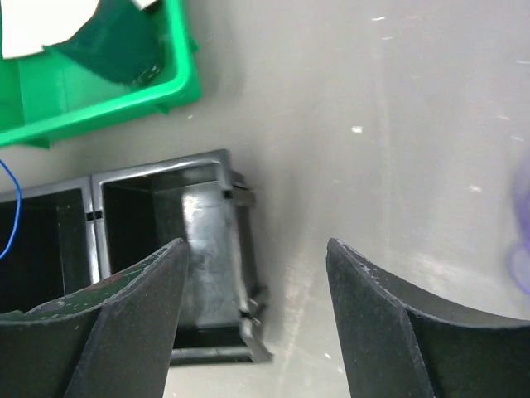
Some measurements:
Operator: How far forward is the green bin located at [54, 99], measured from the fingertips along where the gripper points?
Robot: I'd say 250 millimetres.
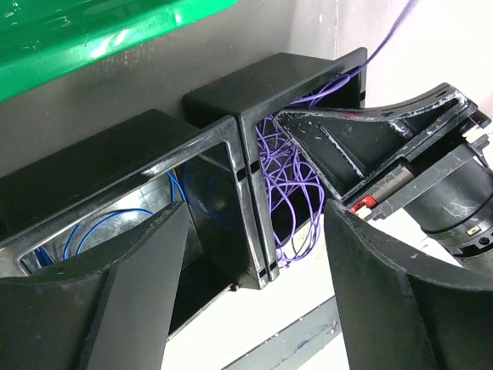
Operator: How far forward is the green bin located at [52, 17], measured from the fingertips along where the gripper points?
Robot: I'd say 81 millimetres.
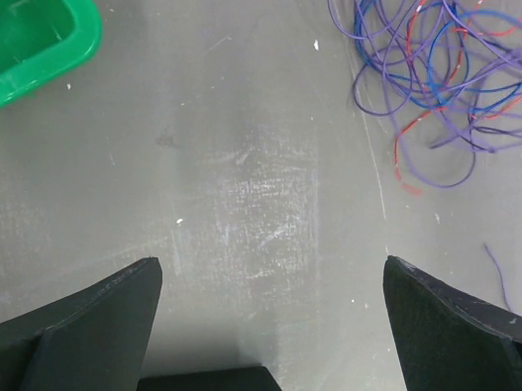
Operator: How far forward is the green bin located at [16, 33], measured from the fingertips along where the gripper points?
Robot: I'd say 131 millimetres.
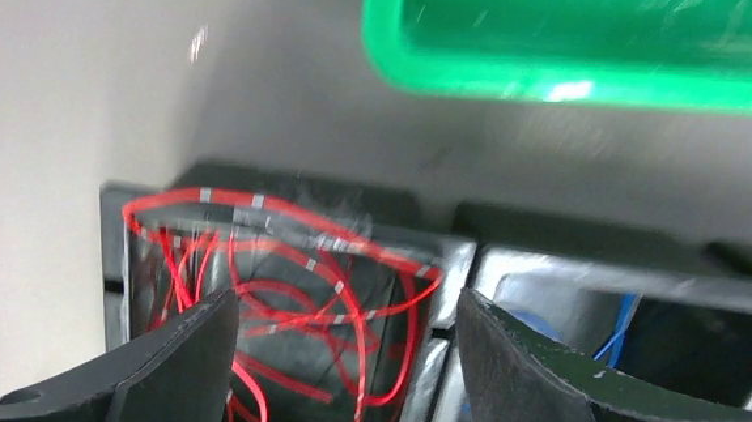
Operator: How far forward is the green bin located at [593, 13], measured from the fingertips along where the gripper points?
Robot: I'd say 119 millimetres.
